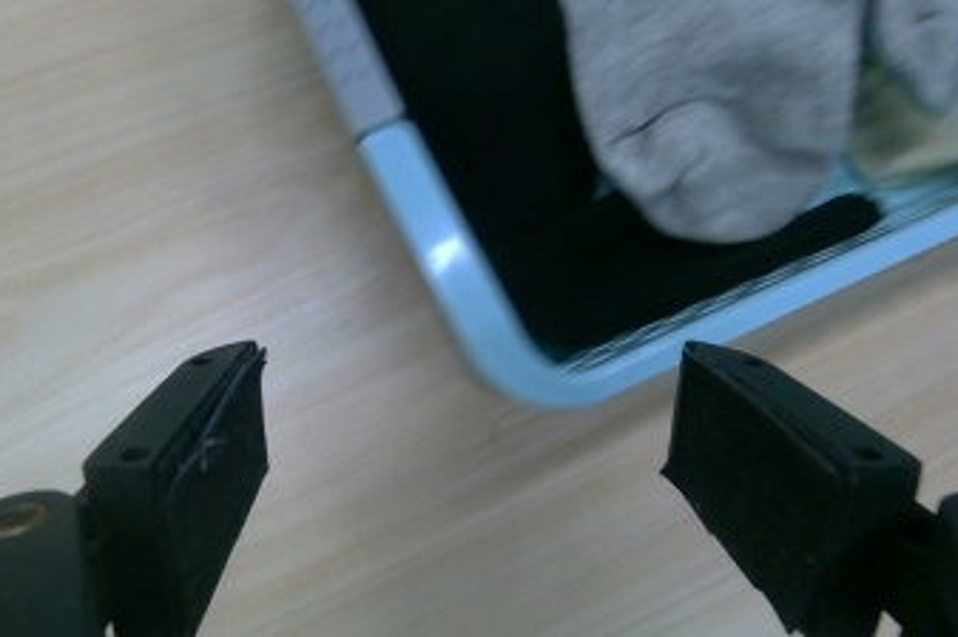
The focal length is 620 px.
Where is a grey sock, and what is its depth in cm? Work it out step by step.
Pixel: (712, 81)
Opposite edges: (584, 120), (848, 120)
Size in the image = 848 − 584 = 264 px
Physical size ≈ 8.4 cm
Depth = focal length × physical size / size in the image = 620 × 8.4 / 264 = 19.7 cm
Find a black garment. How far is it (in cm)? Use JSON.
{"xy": [595, 274], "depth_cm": 19.5}
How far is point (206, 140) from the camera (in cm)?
20.2
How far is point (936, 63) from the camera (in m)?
0.195
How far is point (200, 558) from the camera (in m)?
0.074
